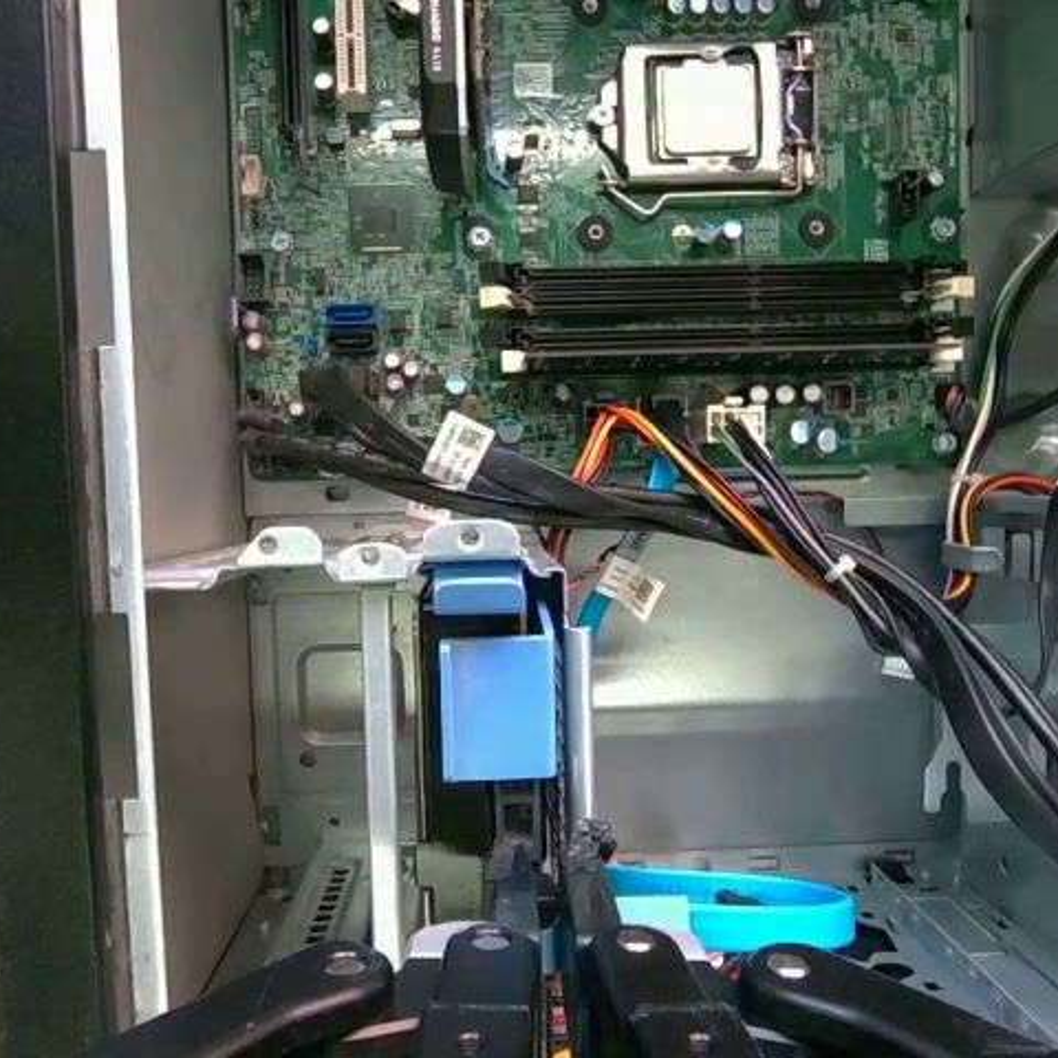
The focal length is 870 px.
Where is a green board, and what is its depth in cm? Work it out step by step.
Pixel: (887, 54)
Opposite edges: (239, 233), (951, 233)
Size in the image = 951 - 239 = 712 px
Actual size ≈ 24.1 cm
Depth = focal length × actual size / size in the image = 870 × 24.1 / 712 = 29.4 cm
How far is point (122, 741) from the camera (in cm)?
14.7
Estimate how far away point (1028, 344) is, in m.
0.30
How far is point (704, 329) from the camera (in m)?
0.29
